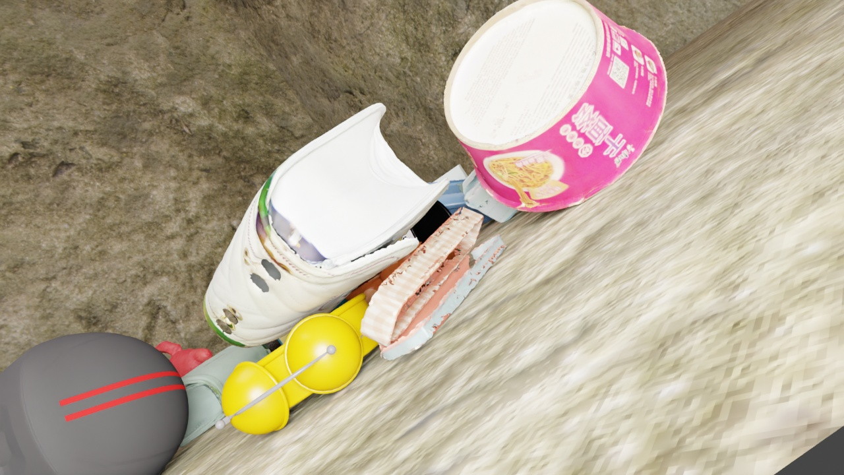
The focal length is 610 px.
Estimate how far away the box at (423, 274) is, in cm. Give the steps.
Endpoints: (482, 216), (373, 340)
Real span ~ 12.1 cm
Span in pixels = sqrt((482 - 373)**2 + (340 - 216)**2) = 165 px
Distance from the camera = focal length * real span / span in pixels = 610 * 12.1 / 165 = 44.7 cm
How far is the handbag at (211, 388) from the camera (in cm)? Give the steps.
Endpoints: (254, 346), (183, 446)
Real span ~ 14.9 cm
Span in pixels = sqrt((254 - 183)**2 + (446 - 346)**2) = 123 px
Distance from the camera = focal length * real span / span in pixels = 610 * 14.9 / 123 = 73.9 cm
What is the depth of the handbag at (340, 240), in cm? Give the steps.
Endpoints: (224, 340), (445, 181)
Real span ~ 20.3 cm
Span in pixels = sqrt((445 - 224)**2 + (340 - 181)**2) = 272 px
Distance from the camera = focal length * real span / span in pixels = 610 * 20.3 / 272 = 45.5 cm
